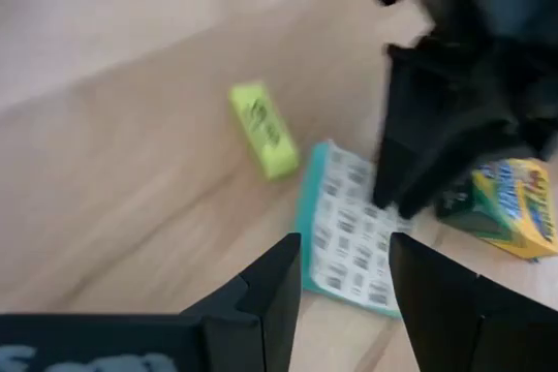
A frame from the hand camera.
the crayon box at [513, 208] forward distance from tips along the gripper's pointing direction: 10.8 cm
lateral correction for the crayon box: right
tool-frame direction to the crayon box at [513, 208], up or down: down
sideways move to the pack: right 0.8 cm
